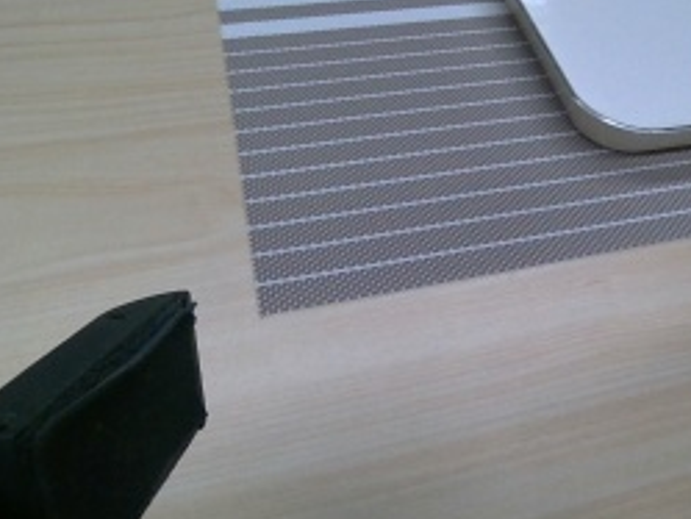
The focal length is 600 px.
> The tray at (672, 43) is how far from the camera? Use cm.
29.1 centimeters.
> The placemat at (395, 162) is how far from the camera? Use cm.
24.8 centimeters.
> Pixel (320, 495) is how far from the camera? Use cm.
17.4 centimeters.
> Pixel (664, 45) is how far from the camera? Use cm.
29.0 centimeters.
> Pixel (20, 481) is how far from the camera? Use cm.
6.1 centimeters.
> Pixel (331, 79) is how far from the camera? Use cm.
27.8 centimeters.
